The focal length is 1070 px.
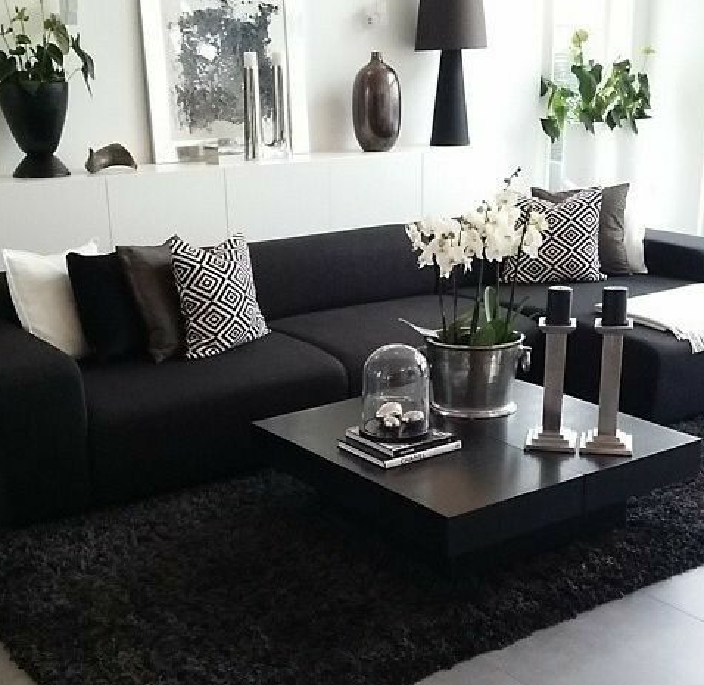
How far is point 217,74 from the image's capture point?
193 inches

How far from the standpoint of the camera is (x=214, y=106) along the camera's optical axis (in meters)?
4.93

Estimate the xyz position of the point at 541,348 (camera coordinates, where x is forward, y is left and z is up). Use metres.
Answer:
(4.28, -0.76, -0.02)

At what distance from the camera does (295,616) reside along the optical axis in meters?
2.70

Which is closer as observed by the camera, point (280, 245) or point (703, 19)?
point (280, 245)

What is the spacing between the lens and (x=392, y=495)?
2.73 metres

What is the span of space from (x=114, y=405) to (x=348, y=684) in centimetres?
129

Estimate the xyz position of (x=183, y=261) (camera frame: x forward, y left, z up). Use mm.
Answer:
(3717, 584, 281)

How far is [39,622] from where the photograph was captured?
8.86 ft

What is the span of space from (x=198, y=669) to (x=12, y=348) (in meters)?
1.31

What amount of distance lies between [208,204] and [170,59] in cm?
73

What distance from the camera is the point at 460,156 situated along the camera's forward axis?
17.7 feet

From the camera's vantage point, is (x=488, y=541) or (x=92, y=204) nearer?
(x=488, y=541)

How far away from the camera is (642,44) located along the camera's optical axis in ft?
21.5

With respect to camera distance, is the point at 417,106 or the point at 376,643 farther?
the point at 417,106

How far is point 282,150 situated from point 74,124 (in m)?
0.99

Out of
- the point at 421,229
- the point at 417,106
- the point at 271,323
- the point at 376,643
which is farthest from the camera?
the point at 417,106

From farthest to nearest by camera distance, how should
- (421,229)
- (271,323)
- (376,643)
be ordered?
(271,323), (421,229), (376,643)

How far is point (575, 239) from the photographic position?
4.67 m

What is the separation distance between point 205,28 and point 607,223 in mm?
2022

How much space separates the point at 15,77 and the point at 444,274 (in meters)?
2.08

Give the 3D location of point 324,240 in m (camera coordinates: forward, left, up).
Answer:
(4.51, 0.11, 0.43)

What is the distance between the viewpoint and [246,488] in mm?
3500
